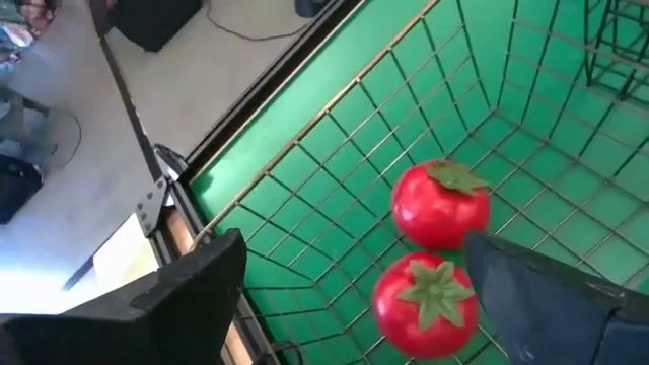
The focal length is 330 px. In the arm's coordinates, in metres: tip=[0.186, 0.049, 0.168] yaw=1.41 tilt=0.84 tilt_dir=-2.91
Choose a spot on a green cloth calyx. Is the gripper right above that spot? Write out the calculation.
Green cloth calyx: at (436, 293)
Where the gripper would land: (416, 282)
Gap right in the picture ≈ 0.011 m
Gap up in the picture ≈ -0.006 m
Picture right, in the arm's axes = (cos(yaw), sin(yaw)) = (cos(1.41), sin(1.41)) = (0.160, 0.987)
Picture up, in the arm's axes = (-sin(yaw), cos(yaw)) = (-0.987, 0.160)
Move = gap right · picture right + gap up · picture up = 0.011 · (0.160, 0.987) + (-0.006) · (-0.987, 0.160) = (0.008, 0.010) m
Goal = tip + move = (0.186, 0.049) + (0.008, 0.010) = (0.194, 0.059) m
Length of the move = √(0.008² + 0.010²) = 0.013 m
Lined up (within 0.02 m)? 0.013 < 0.02, so yes
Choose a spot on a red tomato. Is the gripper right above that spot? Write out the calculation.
Red tomato: at (436, 343)
Where the gripper would land: (416, 282)
Gap right in the picture ≈ 0.007 m
Gap up in the picture ≈ -0.035 m
Picture right, in the arm's axes = (cos(yaw), sin(yaw)) = (cos(1.41), sin(1.41)) = (0.160, 0.987)
Picture up, in the arm's axes = (-sin(yaw), cos(yaw)) = (-0.987, 0.160)
Move = gap right · picture right + gap up · picture up = 0.007 · (0.160, 0.987) + (-0.035) · (-0.987, 0.160) = (0.036, 0.001) m
Goal = tip + move = (0.186, 0.049) + (0.036, 0.001) = (0.222, 0.050) m
Length of the move = √(0.036² + 0.001²) = 0.036 m
Lined up (within 0.02 m)? 0.036 ≥ 0.02, so no
